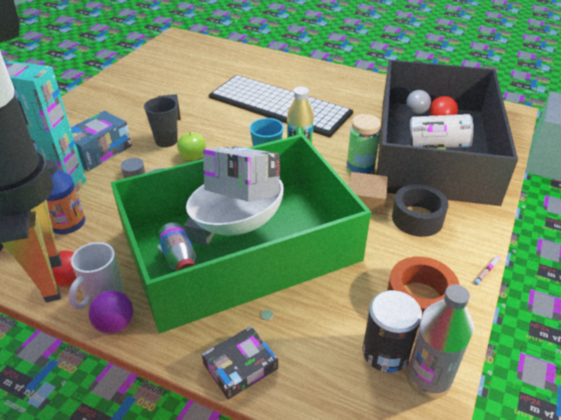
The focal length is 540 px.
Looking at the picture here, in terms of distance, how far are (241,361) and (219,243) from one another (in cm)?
27.5

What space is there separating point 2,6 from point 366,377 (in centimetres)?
66.6

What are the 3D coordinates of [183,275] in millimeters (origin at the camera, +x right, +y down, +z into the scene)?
(-144, 97, 799)

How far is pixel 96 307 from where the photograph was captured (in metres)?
0.82

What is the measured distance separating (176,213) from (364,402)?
0.51 metres

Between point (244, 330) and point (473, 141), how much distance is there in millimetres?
761

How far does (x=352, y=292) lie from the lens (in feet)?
3.02

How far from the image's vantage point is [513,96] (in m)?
2.65

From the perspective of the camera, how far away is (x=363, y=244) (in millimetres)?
944

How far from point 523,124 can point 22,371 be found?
1.49 meters

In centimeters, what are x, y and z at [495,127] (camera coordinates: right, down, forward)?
(48.4, -18.5, 119.0)

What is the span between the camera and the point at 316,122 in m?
1.29

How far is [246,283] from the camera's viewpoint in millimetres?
873

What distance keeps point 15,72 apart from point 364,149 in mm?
667

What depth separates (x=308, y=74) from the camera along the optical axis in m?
1.51

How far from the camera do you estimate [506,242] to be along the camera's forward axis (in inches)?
39.87

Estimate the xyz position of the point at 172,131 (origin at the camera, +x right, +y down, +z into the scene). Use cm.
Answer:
(-24.4, -17.9, 121.9)

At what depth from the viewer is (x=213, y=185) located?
0.96 m
